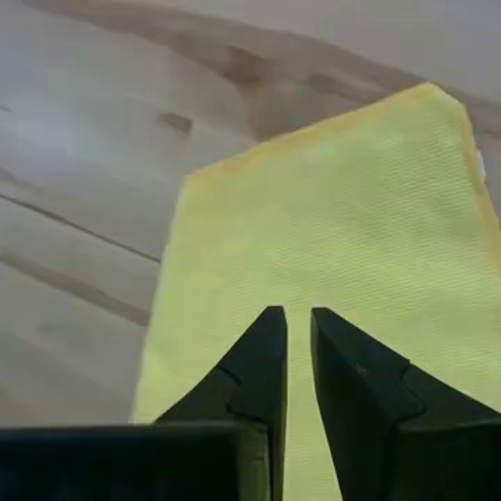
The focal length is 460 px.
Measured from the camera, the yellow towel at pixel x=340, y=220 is 245 mm away.
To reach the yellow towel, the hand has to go right.
